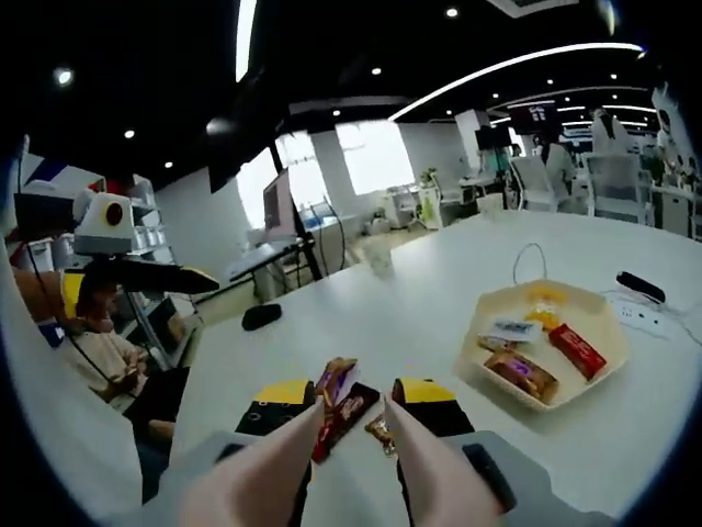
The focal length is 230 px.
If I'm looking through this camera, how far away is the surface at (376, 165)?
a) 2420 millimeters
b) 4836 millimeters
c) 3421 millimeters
b

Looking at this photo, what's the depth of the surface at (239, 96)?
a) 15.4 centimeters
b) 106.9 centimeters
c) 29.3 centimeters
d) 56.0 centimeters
d

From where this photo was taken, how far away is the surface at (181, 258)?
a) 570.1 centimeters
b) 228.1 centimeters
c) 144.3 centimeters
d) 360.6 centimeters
d

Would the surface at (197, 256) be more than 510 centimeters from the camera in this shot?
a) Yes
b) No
b

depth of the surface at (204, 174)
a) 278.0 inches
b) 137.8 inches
b

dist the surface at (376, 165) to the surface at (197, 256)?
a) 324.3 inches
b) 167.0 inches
b

